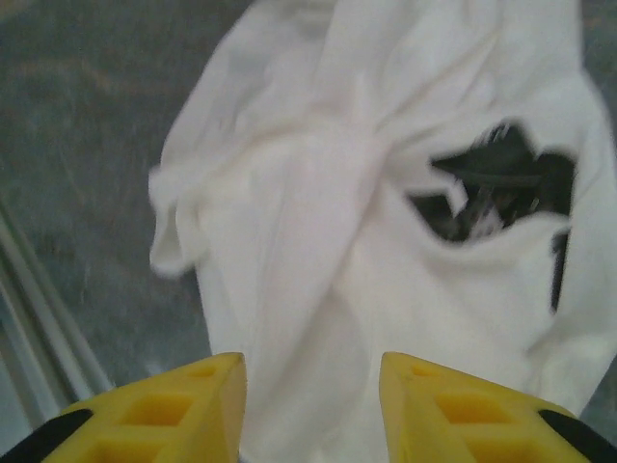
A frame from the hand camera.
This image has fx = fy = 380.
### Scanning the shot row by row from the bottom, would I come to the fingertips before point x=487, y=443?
No

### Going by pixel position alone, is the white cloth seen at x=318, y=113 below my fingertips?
No

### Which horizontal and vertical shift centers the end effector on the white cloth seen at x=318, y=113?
Right 0.3 cm, then up 4.1 cm

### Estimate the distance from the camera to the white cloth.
About 19.3 cm

